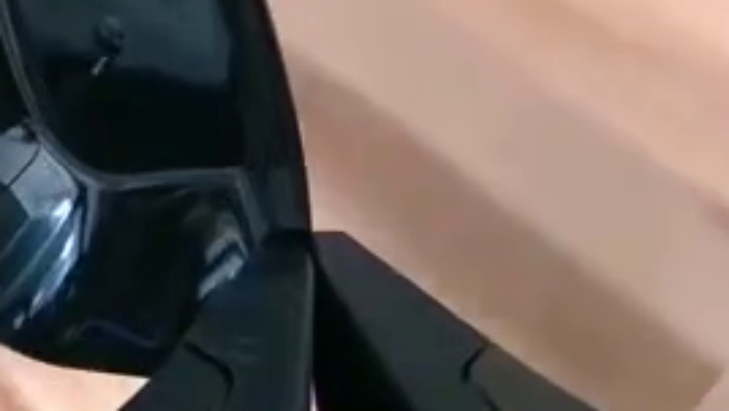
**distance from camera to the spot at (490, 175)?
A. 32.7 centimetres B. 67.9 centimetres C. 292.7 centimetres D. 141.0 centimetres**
A

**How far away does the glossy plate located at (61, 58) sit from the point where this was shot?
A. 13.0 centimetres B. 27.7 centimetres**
A

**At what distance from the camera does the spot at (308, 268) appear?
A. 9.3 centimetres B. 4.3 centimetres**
A

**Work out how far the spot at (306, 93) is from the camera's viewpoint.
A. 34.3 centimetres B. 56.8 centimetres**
A

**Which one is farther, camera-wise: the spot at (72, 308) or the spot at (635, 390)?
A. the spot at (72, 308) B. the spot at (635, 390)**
B

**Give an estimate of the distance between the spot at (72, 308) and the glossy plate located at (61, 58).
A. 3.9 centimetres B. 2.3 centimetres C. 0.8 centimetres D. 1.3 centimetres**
A

